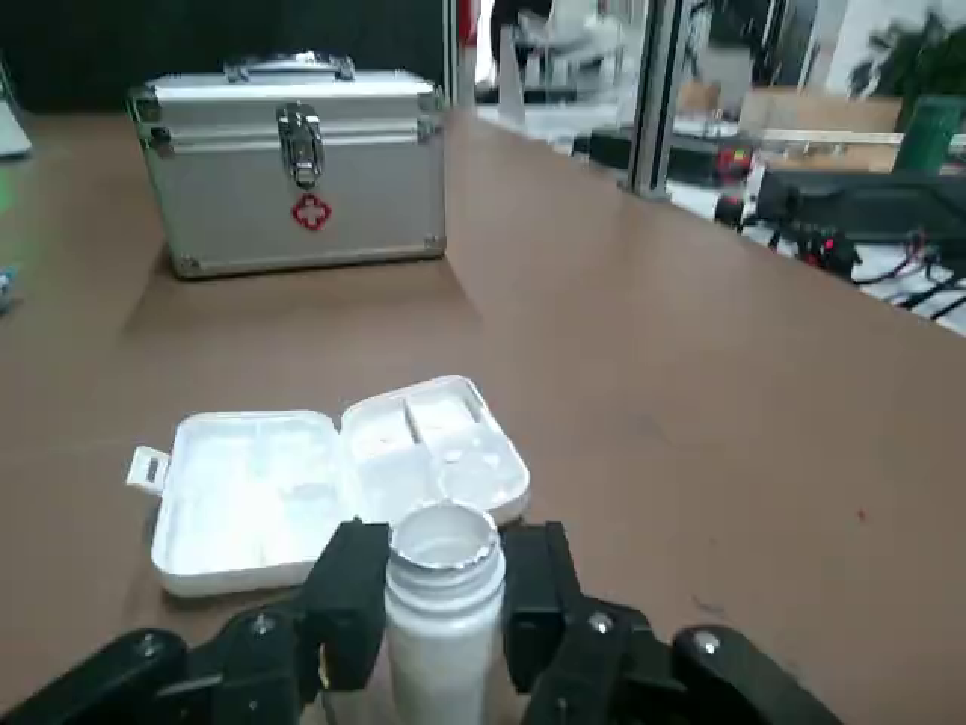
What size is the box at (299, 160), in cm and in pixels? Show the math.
Physical size: about 24.3 cm
Edges: (149, 174), (443, 148)
Apparent size = sqrt((443 - 149)^2 + (174 - 148)^2) = 295 px
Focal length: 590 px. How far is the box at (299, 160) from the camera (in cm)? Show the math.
Distance = focal length * physical size / apparent size = 590 * 24.3 / 295 = 48.6 cm
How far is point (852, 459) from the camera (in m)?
0.31
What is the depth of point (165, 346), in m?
0.42
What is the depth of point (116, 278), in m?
0.53
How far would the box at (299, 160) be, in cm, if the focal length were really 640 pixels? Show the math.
Distance = focal length * physical size / apparent size = 640 * 24.3 / 295 = 52.7 cm
